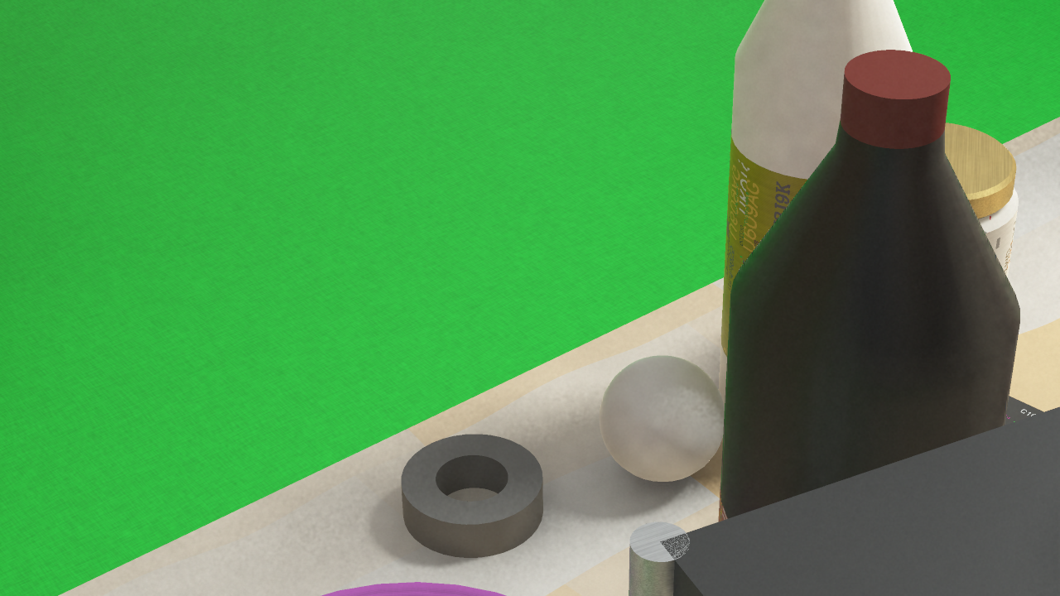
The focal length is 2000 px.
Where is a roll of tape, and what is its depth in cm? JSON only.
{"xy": [477, 518], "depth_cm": 85.8}
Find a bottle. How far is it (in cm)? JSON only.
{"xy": [866, 304], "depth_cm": 57.7}
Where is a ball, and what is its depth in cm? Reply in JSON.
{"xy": [662, 418], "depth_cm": 87.1}
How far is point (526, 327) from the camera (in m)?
2.466
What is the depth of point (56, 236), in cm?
265.3
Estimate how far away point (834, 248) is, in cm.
57.9
